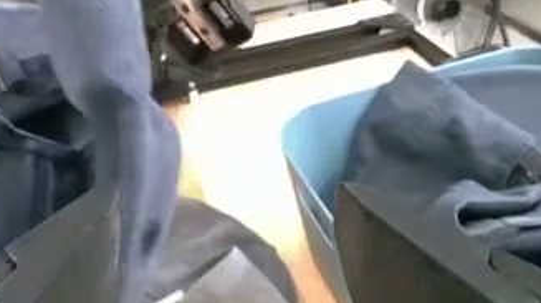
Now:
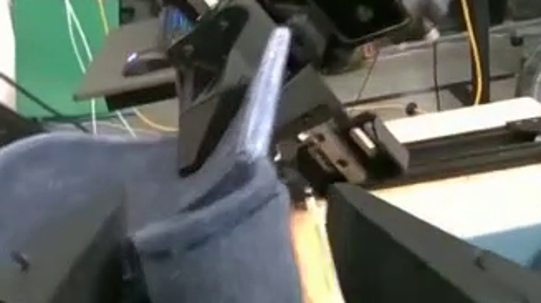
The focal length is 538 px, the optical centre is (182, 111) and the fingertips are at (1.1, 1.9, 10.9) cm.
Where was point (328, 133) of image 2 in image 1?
[191, 5]
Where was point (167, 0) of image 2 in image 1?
out of view
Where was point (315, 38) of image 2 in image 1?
out of view
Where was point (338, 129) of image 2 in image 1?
[200, 2]
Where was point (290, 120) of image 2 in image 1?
out of view
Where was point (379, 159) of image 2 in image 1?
[234, 29]
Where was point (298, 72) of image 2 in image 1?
out of view
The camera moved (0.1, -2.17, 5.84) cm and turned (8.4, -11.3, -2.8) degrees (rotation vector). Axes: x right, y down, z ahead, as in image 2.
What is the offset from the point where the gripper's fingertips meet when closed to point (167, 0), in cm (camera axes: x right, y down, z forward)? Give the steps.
Same point in image 1: out of view, so can't triangulate
Depth ~ 27.6 cm
Right of the camera = (x - centre x) * depth / focal length = (167 - 182) * 27.6 / 538 = -0.8 cm
Down from the camera = (y - centre y) * depth / focal length = (0 - 111) * 27.6 / 538 = -5.7 cm
Offset = (right, down, depth) - fingertips = (-0.8, -5.7, 27.6) - (1.1, 1.9, 10.9) = (-1.9, -7.6, 16.7) cm
Between the fingers? no
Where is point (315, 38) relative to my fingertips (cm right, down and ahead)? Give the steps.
Same point in image 1: out of view, so can't triangulate
Depth ~ 26.4 cm
Right of the camera = (x - centre x) * depth / focal length = (315 - 182) * 26.4 / 538 = 6.5 cm
Down from the camera = (y - centre y) * depth / focal length = (38 - 111) * 26.4 / 538 = -3.6 cm
Offset = (right, down, depth) - fingertips = (6.5, -3.6, 26.4) - (1.1, 1.9, 10.9) = (5.4, -5.5, 15.5) cm
Between the fingers? no
